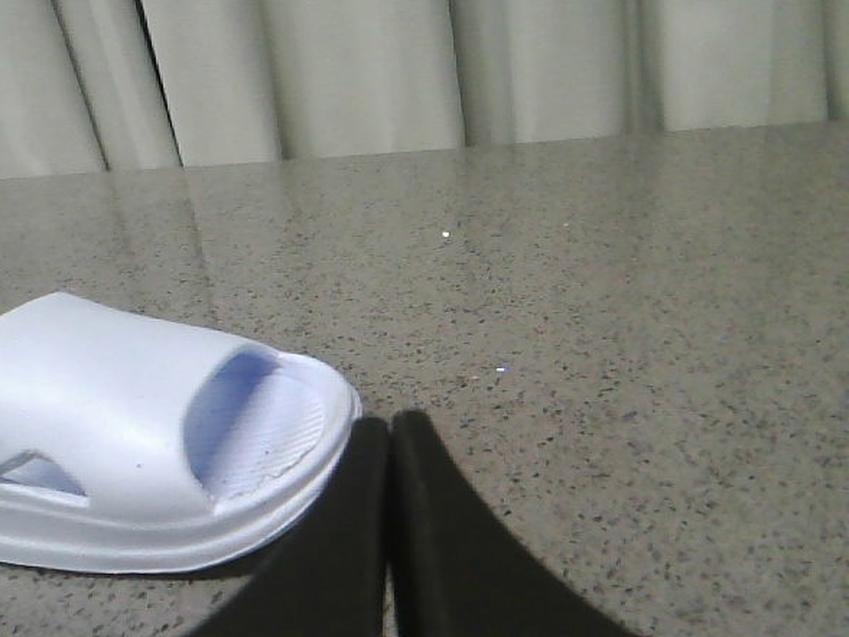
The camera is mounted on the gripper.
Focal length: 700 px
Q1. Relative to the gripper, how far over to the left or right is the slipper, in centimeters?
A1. Approximately 8.1cm to the left.

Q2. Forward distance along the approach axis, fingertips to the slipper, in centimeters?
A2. Something like 8.1cm.

